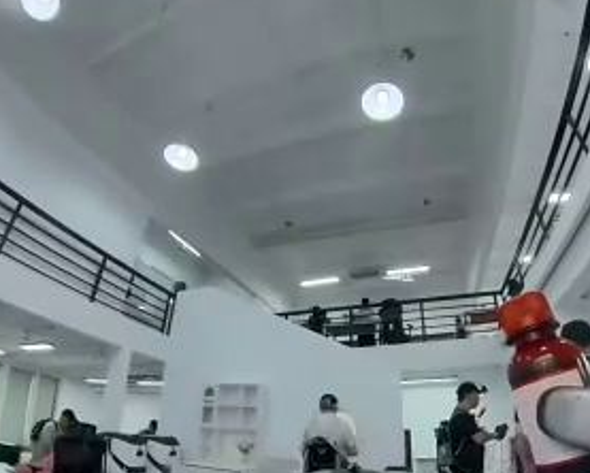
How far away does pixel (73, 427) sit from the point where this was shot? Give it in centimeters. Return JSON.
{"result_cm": 224.6}
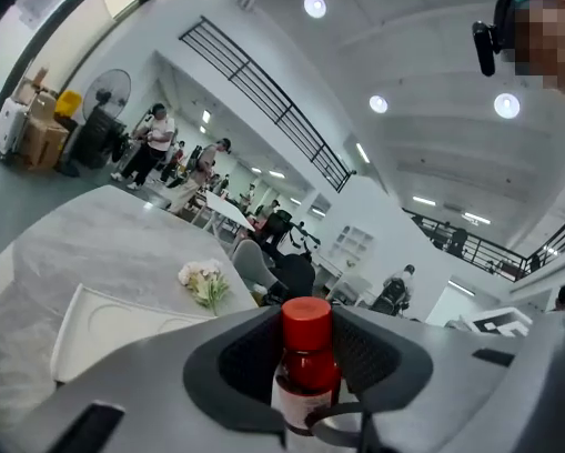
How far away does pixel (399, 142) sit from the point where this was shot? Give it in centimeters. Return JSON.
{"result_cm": 496.4}
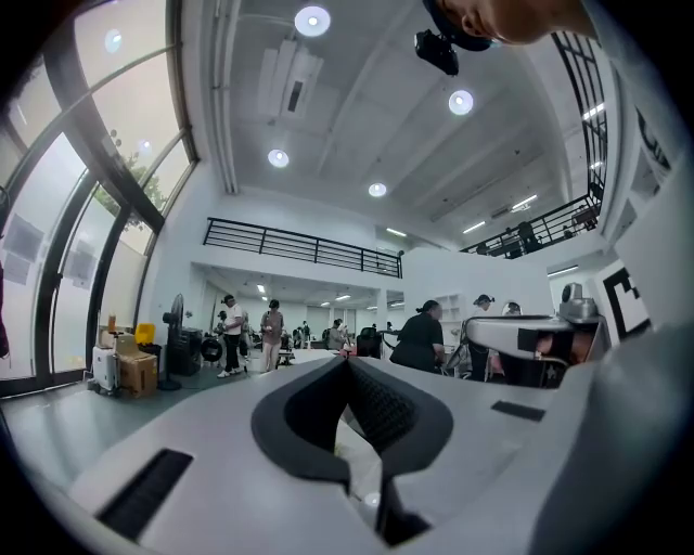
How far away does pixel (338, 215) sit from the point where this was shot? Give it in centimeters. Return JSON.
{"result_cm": 522.5}
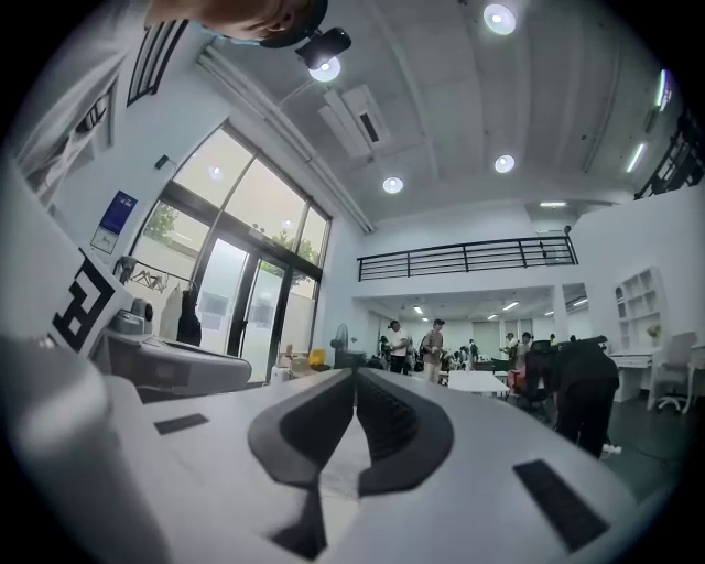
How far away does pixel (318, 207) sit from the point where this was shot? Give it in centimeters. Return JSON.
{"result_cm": 422.3}
